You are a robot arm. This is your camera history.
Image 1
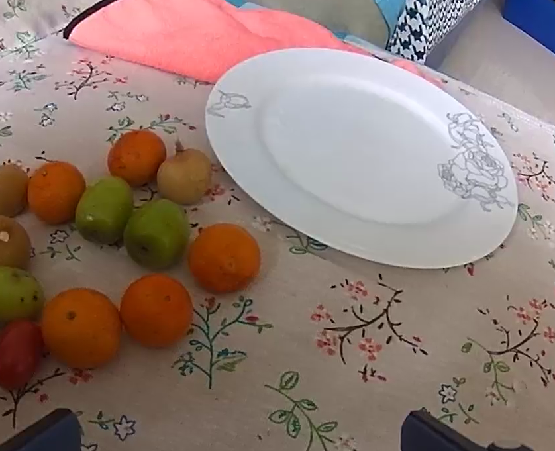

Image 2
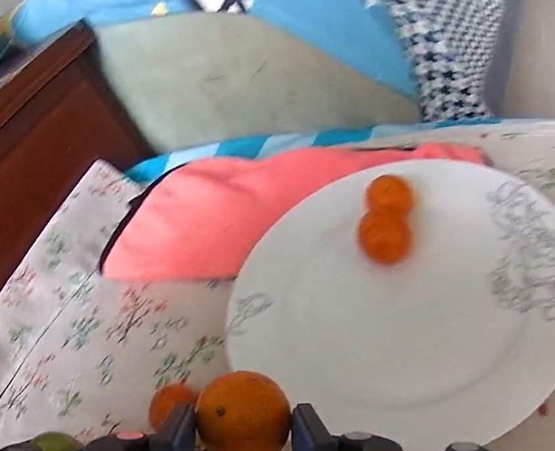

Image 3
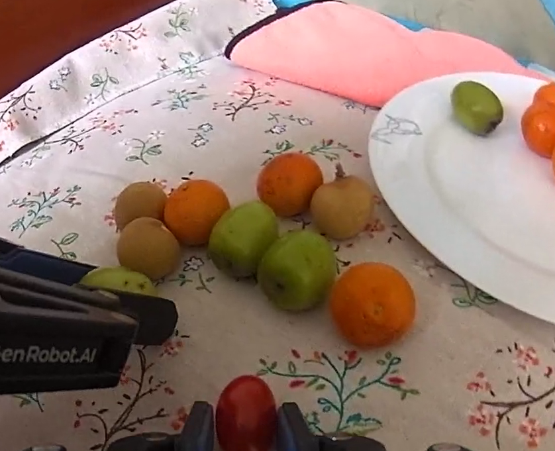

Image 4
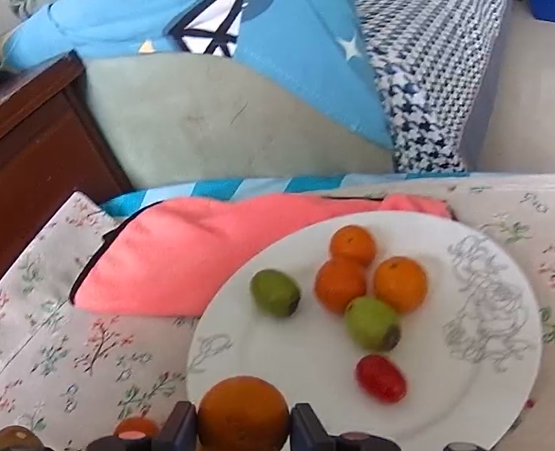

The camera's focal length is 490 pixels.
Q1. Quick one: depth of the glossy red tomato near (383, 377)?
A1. The camera is 23.3 centimeters from the glossy red tomato near (383, 377).

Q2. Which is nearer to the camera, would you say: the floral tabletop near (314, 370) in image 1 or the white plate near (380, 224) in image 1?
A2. The floral tabletop is nearer.

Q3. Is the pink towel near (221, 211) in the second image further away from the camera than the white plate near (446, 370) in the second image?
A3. yes

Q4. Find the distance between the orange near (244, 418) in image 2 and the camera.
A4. The orange near (244, 418) in image 2 sits about 13.0 centimeters away.

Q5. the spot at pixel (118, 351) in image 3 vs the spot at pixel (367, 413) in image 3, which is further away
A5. It's the spot at pixel (367, 413) in image 3.

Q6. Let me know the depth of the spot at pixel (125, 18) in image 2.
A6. The spot at pixel (125, 18) in image 2 sits about 45.0 centimeters away.

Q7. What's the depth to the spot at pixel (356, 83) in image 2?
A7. It's roughly 40.9 centimeters from the lens.

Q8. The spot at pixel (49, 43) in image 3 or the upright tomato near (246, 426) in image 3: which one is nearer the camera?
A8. Closer: the upright tomato near (246, 426) in image 3

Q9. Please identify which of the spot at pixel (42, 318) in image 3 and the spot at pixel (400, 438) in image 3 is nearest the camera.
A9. It's the spot at pixel (42, 318) in image 3.

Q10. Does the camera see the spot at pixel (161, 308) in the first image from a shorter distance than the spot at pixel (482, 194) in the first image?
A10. yes

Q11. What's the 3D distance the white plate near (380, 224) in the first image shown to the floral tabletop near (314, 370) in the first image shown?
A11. It's about 9.4 centimeters.

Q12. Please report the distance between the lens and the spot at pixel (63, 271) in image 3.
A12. About 19.0 centimeters from the camera.

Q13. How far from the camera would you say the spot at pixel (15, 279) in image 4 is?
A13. Looks like 42.3 centimeters.

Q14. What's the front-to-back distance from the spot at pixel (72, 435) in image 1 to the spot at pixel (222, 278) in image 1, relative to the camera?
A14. That's about 10.1 centimeters.

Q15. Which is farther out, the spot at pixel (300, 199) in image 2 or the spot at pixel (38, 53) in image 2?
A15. the spot at pixel (38, 53) in image 2

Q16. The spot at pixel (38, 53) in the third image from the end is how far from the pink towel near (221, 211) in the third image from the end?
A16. I get 26.7 centimeters.

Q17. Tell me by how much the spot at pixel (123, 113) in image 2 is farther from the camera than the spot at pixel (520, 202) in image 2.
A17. Approximately 28.1 centimeters.

